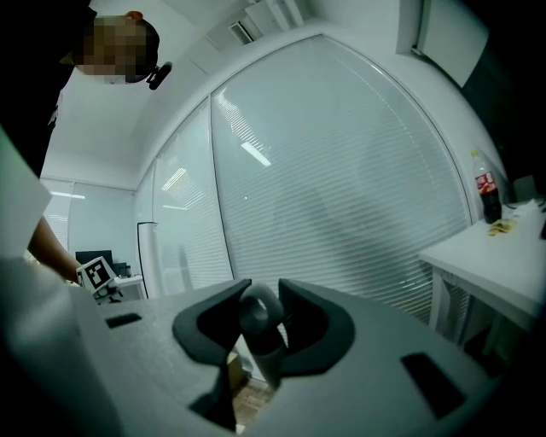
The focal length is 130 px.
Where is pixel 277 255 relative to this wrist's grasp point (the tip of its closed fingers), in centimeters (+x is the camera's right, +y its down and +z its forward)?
(4.4, 10.7, 43.8)

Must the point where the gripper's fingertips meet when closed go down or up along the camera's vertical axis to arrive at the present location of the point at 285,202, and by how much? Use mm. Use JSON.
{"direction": "up", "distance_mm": 121}

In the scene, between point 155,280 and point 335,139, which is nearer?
point 335,139

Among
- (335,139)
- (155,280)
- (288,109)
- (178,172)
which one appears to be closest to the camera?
(335,139)

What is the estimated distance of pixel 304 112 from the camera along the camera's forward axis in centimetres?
50.1

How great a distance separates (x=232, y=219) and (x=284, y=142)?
45.7cm

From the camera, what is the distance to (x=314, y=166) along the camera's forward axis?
48.6cm

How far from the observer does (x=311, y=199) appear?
1.606 ft

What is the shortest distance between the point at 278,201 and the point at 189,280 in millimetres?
896

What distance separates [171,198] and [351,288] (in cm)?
140.4

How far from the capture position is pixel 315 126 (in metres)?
0.482

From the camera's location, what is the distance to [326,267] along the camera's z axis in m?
0.458

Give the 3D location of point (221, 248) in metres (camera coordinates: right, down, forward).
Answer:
(-0.265, 0.166, 0.682)

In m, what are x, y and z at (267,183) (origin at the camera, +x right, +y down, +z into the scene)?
(-0.008, -0.164, 0.577)

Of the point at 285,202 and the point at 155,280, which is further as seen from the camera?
the point at 155,280

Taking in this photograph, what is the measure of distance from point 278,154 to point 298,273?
533 mm

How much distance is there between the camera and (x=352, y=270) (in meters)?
0.414

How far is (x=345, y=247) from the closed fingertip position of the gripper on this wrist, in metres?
0.436

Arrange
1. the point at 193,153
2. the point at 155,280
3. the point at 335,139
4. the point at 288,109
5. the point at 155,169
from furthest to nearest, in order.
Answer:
the point at 155,169
the point at 193,153
the point at 155,280
the point at 288,109
the point at 335,139

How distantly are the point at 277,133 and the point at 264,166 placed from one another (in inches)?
7.00

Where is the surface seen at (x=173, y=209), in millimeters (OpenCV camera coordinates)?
(-817, -80, 957)

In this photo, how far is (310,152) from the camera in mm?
494

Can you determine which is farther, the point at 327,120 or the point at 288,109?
the point at 288,109

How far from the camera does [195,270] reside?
2.634ft

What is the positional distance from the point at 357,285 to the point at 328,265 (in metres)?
0.141

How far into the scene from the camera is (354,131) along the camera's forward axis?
410 millimetres

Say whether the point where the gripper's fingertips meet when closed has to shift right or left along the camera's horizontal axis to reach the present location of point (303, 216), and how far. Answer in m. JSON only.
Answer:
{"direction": "right", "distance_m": 0.143}
